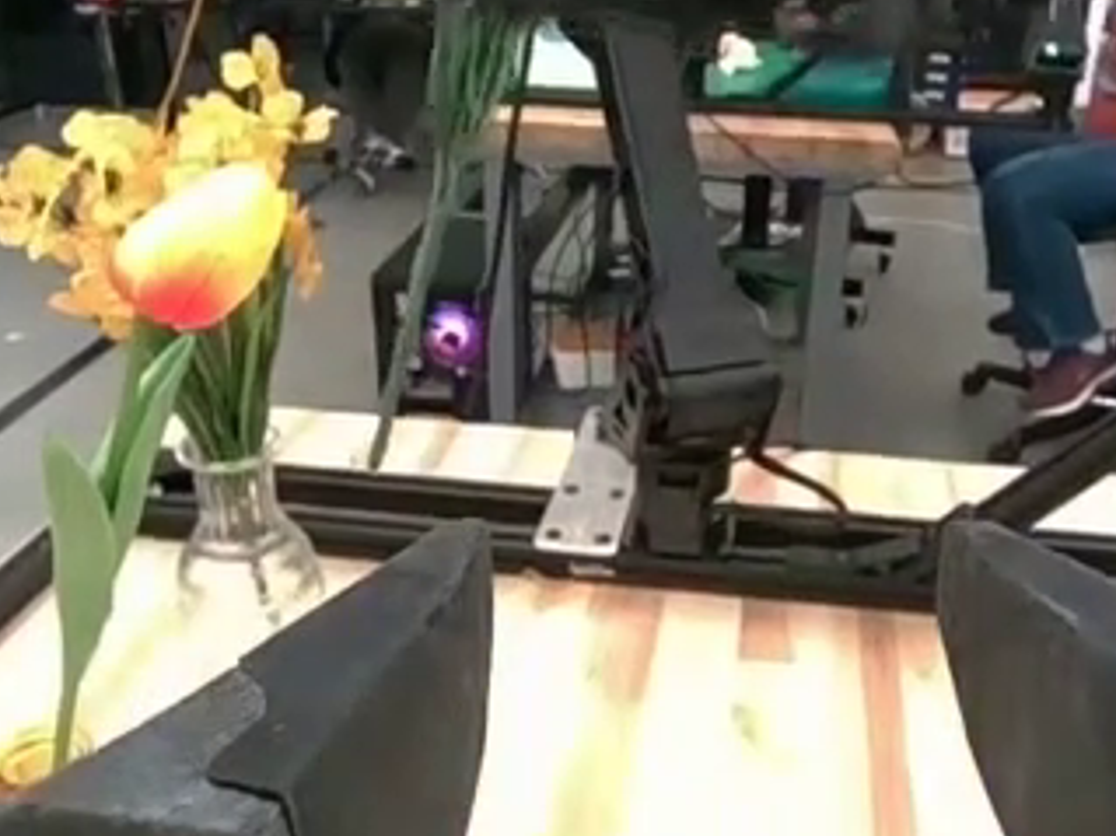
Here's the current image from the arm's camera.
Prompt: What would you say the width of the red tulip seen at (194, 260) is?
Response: approximately 1.2 in

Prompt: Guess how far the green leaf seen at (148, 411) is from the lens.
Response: approximately 12.6 in

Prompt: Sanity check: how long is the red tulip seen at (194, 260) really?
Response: approximately 1.9 in

